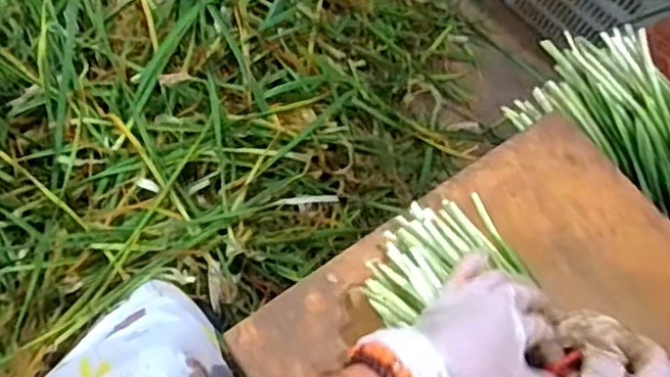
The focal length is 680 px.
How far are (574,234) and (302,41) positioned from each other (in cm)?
52.0

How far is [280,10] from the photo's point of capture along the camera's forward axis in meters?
1.00

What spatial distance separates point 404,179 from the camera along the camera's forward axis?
1093mm

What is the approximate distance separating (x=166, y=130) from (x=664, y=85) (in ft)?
1.92

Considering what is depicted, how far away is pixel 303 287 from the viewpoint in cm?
56.9

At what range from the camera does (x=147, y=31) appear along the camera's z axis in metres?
0.91

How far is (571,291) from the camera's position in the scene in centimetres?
62.0

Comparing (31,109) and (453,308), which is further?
(31,109)

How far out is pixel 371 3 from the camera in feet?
3.88

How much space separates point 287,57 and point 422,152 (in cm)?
29.3

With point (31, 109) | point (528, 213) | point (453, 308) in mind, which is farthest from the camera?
point (31, 109)

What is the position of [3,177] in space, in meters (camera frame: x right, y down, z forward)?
(-0.473, -0.015, 0.915)

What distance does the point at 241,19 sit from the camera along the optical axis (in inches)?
37.35

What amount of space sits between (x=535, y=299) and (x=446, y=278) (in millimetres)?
60

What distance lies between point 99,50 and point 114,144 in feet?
0.46

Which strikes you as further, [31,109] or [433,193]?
[31,109]

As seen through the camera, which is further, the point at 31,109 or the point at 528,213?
the point at 31,109

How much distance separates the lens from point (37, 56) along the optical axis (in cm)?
88.5

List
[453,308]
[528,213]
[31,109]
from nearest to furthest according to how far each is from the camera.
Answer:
[453,308]
[528,213]
[31,109]

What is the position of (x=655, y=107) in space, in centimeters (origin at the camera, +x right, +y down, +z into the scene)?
(33.2, -8.9, 79.4)

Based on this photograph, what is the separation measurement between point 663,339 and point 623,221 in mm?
101

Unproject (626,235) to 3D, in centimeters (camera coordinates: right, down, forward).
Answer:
(24.5, 3.8, 64.9)

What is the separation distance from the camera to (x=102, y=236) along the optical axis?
2.736 ft
